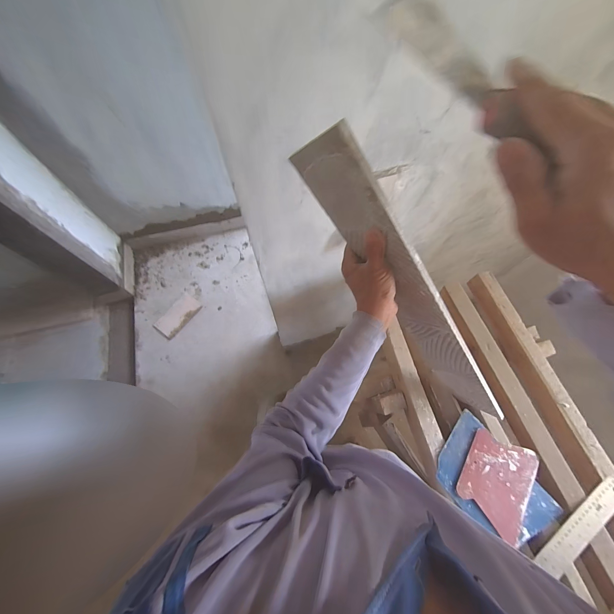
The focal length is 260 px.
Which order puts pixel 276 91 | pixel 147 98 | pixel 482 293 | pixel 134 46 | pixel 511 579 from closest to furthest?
pixel 511 579, pixel 276 91, pixel 482 293, pixel 134 46, pixel 147 98

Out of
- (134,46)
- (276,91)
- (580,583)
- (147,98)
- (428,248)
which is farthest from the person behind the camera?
(147,98)

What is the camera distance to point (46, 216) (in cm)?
106.4

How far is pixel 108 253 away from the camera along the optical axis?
54.83 inches

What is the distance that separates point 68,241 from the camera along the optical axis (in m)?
1.155

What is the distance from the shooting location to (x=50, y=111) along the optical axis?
987mm

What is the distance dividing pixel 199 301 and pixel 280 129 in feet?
4.360

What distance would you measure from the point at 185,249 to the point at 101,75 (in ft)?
2.839

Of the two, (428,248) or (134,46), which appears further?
(134,46)

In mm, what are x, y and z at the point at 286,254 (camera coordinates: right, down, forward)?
(-48, -123, 610)

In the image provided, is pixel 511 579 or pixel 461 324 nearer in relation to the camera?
pixel 511 579

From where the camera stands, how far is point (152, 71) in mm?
1040

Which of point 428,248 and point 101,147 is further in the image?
point 101,147

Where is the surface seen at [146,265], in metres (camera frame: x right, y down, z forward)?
(-0.994, -0.259, 1.606)

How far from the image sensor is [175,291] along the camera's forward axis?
1534mm

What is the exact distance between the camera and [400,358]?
23.22 inches

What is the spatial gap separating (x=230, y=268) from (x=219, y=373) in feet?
2.157

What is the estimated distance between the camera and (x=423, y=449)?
537 millimetres

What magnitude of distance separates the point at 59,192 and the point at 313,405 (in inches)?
61.36

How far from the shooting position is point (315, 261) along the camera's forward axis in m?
0.678

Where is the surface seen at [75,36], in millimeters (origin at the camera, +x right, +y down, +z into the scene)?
(-764, -892, 858)

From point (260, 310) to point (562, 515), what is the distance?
1331 mm

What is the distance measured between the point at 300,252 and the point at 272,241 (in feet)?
0.298
